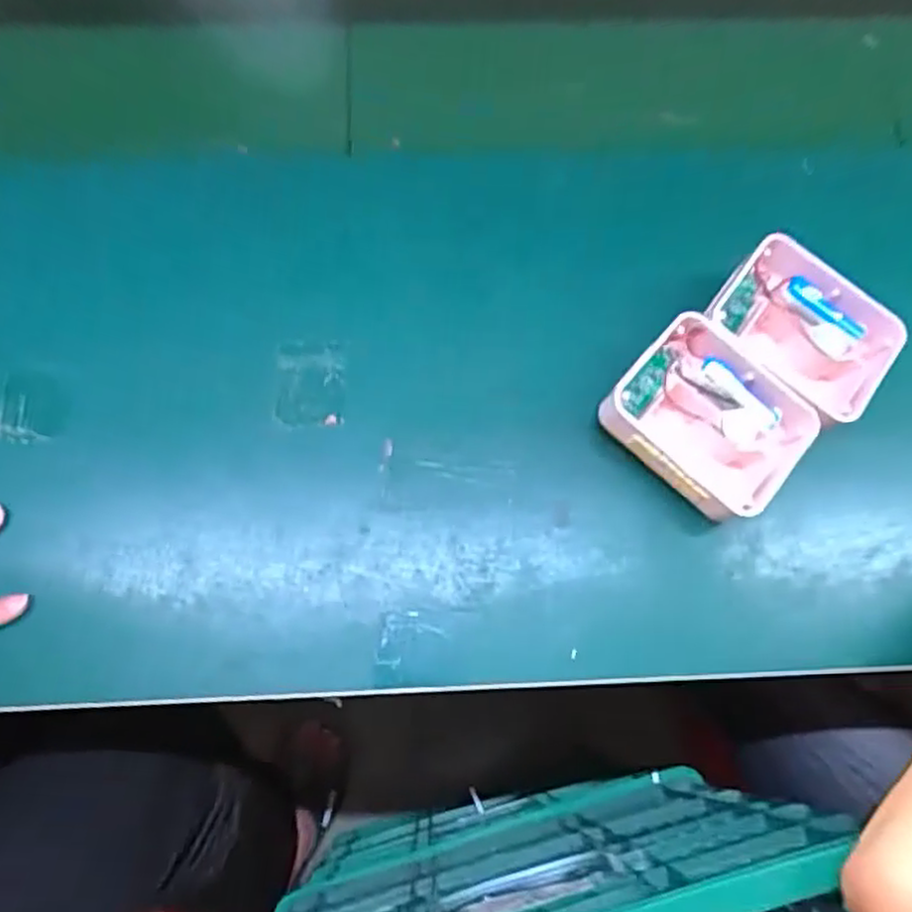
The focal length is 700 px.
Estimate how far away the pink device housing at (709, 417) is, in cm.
50.3
